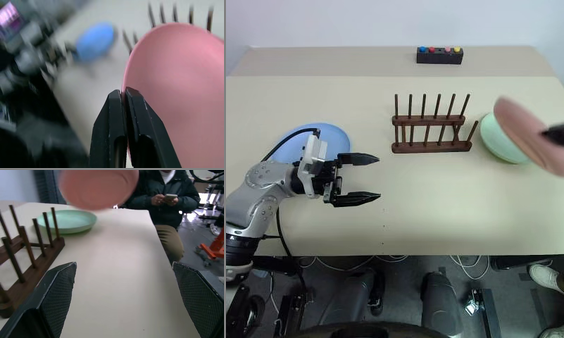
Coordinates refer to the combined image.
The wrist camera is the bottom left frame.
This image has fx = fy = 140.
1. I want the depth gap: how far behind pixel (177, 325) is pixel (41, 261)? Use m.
By about 0.089 meters.
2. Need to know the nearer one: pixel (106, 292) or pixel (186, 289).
Looks like pixel (186, 289).
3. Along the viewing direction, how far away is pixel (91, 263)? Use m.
It's roughly 0.302 meters from the lens.
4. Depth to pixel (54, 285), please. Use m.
About 0.068 meters.
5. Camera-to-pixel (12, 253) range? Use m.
That's 0.203 meters.
